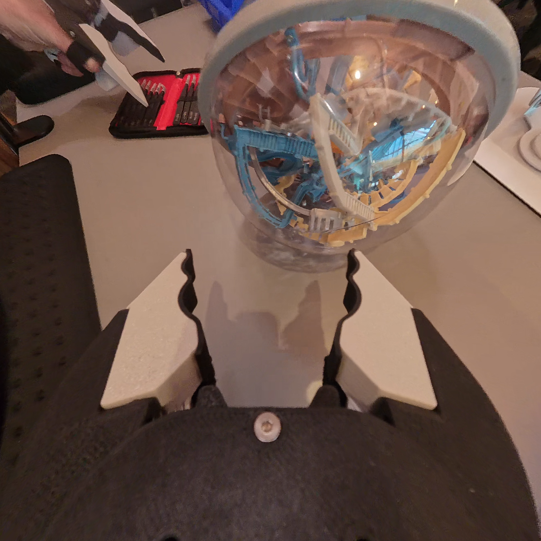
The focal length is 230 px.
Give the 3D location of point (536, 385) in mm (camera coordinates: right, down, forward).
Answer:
(229, 98, 195)

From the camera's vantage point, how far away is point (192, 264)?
0.123 metres

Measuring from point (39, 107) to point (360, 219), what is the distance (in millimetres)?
635

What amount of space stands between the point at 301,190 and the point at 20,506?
0.168m

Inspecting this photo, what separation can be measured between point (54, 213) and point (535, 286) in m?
0.561

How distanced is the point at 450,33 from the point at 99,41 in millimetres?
438

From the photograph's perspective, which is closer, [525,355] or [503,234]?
[525,355]

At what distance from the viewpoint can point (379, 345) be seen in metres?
0.072

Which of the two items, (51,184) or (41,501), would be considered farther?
(51,184)

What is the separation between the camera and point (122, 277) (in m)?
0.275

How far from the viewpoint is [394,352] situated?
0.070 meters

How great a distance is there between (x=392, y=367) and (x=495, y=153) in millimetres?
375

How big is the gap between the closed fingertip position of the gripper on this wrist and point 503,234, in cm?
27.4

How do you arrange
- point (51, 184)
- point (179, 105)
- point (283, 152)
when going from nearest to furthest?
point (283, 152)
point (51, 184)
point (179, 105)

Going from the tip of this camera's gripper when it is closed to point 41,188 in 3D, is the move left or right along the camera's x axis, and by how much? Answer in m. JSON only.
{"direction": "left", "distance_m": 0.323}

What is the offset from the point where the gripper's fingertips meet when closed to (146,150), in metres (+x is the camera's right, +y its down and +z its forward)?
(-0.196, -0.175, 0.206)

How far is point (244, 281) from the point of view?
0.259m

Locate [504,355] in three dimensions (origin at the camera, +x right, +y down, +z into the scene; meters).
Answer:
(0.212, 0.077, 0.206)

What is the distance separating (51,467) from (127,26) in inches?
22.02

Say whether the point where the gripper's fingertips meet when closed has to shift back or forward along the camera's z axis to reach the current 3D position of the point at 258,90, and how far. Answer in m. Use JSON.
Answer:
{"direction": "back", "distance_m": 0.030}

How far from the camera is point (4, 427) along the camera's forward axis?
20.3 centimetres

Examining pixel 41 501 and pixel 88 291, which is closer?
pixel 41 501

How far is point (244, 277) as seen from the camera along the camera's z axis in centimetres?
26.1

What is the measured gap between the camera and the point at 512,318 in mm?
217

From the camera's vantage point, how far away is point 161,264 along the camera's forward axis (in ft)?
0.909

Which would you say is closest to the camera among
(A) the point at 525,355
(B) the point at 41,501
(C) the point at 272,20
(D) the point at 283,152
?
(B) the point at 41,501

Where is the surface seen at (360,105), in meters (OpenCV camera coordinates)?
(0.046, -0.084, 0.116)
